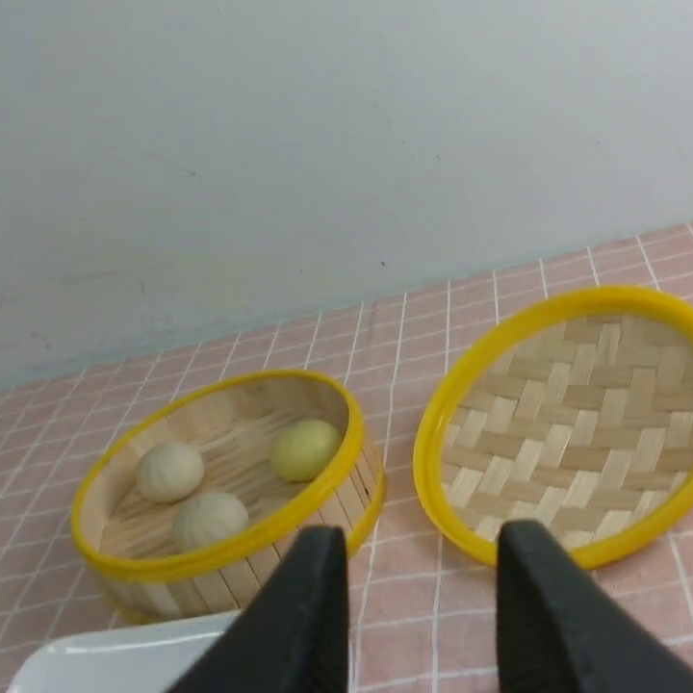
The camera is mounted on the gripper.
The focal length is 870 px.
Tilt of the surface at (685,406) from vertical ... 59 degrees
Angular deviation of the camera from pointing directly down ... 63 degrees
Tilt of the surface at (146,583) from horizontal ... 87 degrees
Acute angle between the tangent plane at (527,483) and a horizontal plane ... 11 degrees
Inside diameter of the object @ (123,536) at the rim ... 22.0 centimetres
